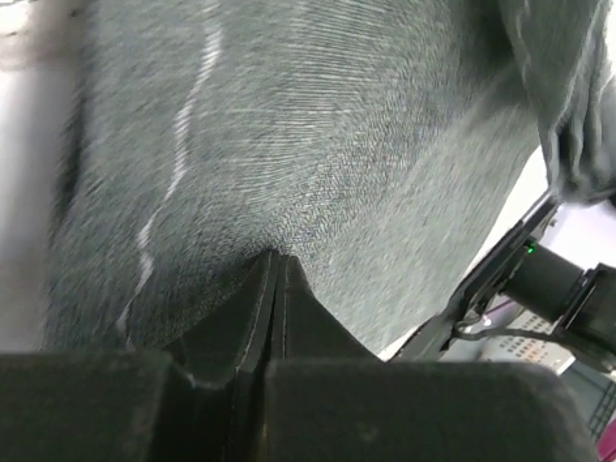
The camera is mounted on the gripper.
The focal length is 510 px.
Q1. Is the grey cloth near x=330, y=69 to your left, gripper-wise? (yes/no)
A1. no

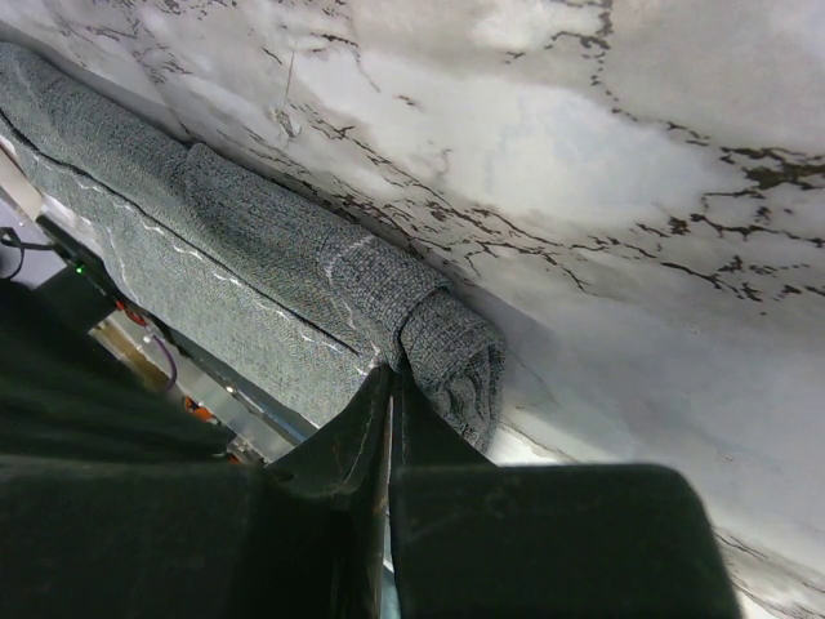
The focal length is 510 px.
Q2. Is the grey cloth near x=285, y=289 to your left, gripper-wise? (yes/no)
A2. yes

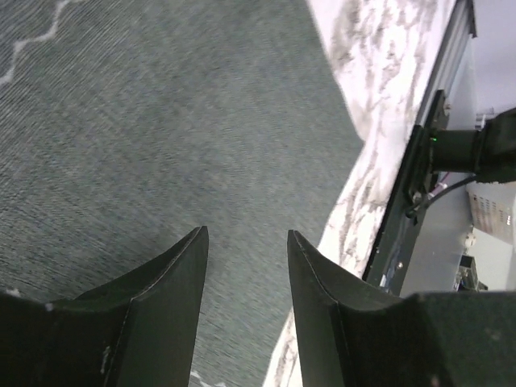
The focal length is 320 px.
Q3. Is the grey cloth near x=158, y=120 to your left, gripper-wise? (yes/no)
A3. yes

